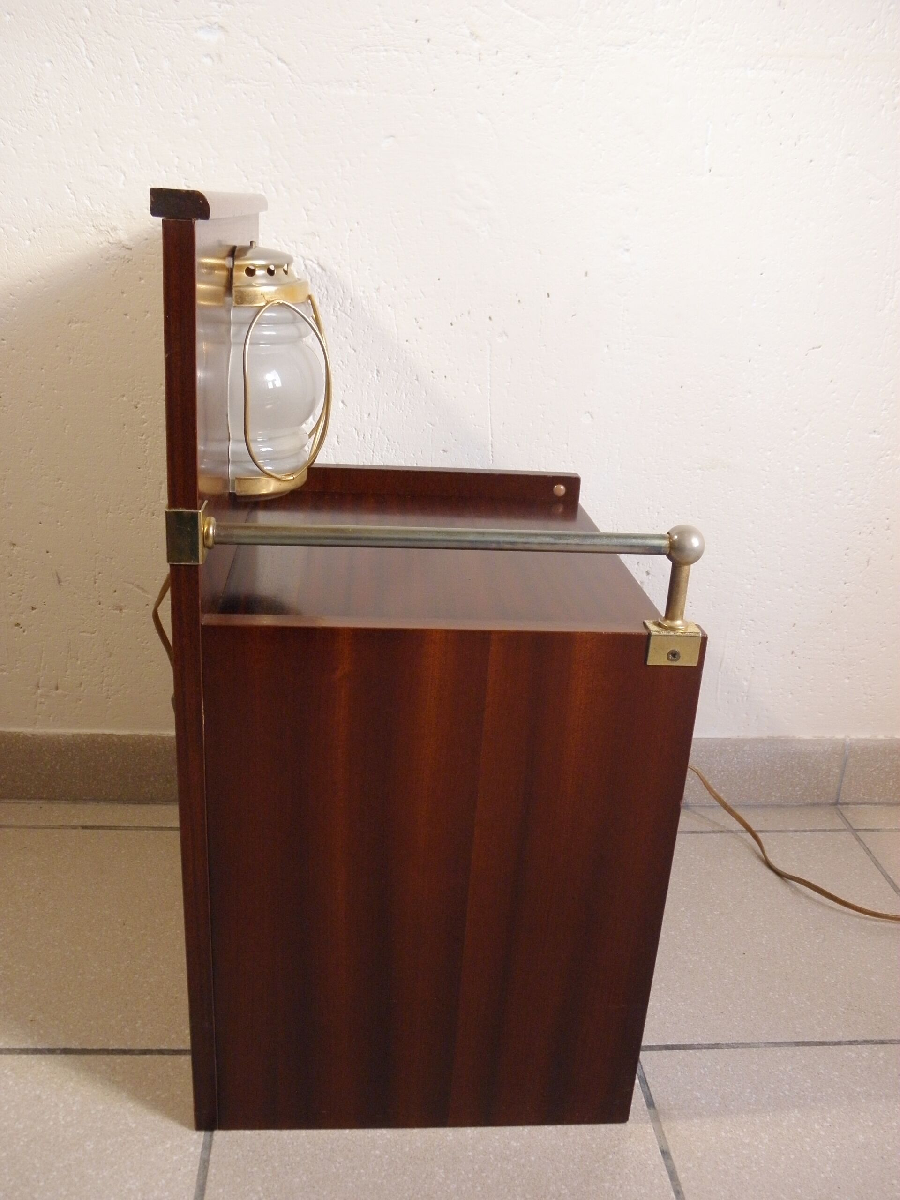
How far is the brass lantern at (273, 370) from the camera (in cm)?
70.9
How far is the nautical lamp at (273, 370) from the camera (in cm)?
70.9
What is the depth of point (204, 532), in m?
0.588
